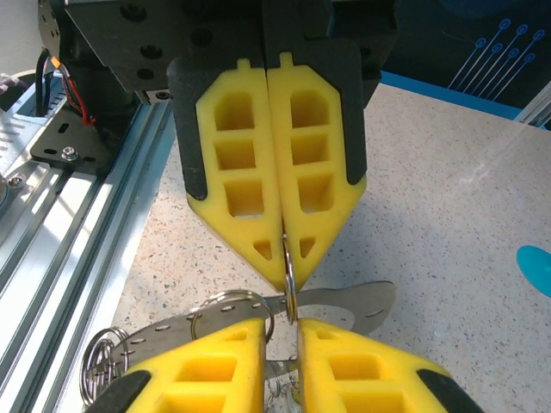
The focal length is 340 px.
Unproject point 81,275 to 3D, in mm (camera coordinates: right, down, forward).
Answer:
(-154, 52, 264)

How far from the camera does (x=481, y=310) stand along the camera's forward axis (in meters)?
0.343

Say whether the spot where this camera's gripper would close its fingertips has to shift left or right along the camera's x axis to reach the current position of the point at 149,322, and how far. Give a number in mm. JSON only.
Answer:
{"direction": "left", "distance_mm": 97}

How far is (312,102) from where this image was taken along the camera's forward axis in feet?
0.314

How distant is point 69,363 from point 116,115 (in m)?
0.246

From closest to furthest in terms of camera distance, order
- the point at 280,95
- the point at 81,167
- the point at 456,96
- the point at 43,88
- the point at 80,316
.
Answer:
1. the point at 280,95
2. the point at 80,316
3. the point at 81,167
4. the point at 43,88
5. the point at 456,96

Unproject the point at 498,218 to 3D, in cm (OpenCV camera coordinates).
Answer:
(29.8, 1.1, 44.8)

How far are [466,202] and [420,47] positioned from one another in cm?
35.0

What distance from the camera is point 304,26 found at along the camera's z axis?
9.1 centimetres

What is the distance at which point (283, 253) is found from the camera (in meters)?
0.096

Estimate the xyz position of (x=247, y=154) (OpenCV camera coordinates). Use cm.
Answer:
(-0.8, -1.6, 9.5)

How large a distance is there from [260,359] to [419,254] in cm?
33.7

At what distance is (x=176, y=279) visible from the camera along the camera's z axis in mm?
279

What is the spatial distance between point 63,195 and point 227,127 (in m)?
0.270

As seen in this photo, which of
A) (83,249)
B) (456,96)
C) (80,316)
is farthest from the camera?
(456,96)

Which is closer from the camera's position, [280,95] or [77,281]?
[280,95]

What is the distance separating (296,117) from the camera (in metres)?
0.100

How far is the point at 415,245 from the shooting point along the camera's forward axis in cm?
37.7

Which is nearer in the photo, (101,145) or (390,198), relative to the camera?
(101,145)

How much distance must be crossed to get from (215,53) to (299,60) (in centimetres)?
2.3

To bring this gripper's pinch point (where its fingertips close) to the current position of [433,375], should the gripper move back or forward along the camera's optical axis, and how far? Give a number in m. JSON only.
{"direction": "back", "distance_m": 0.032}

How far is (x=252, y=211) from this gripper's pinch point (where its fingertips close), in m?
0.037

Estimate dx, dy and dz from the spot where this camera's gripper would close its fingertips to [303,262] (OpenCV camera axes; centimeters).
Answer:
(0.6, -1.9, 0.4)

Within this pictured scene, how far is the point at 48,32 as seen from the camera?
0.286 metres

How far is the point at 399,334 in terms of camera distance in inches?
11.88

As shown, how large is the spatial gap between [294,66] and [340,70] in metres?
0.013

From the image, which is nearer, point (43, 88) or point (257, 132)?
point (257, 132)
